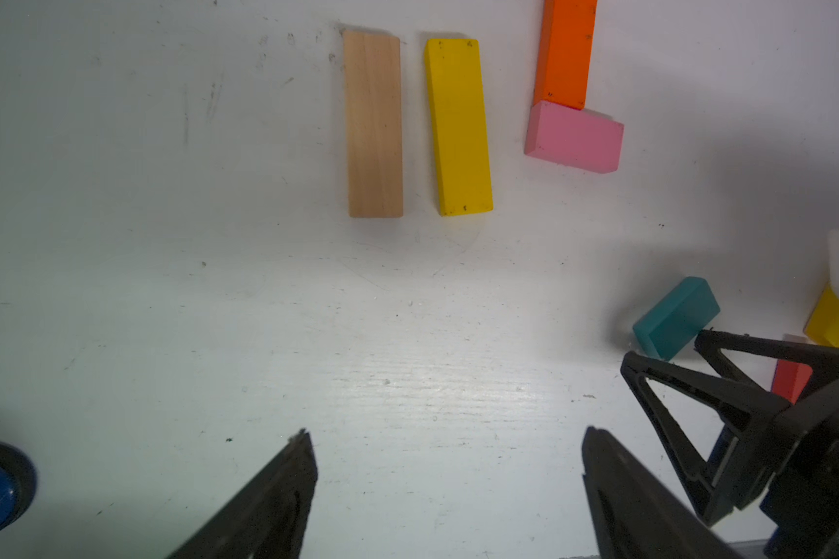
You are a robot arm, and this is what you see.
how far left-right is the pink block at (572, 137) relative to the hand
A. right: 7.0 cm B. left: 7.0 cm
A. right: 7.0 cm
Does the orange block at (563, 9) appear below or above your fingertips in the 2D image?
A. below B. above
B. above
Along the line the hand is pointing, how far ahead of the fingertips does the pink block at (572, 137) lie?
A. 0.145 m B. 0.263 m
A. 0.145 m
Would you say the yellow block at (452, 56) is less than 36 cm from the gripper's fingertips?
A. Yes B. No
A. Yes
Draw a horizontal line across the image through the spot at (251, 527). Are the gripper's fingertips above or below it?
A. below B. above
B. above
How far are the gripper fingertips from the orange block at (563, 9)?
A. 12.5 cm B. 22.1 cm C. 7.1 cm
B. 22.1 cm
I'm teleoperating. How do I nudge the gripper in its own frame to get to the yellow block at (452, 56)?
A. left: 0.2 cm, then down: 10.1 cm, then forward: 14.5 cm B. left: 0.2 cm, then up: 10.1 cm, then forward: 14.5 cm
B. left: 0.2 cm, then up: 10.1 cm, then forward: 14.5 cm
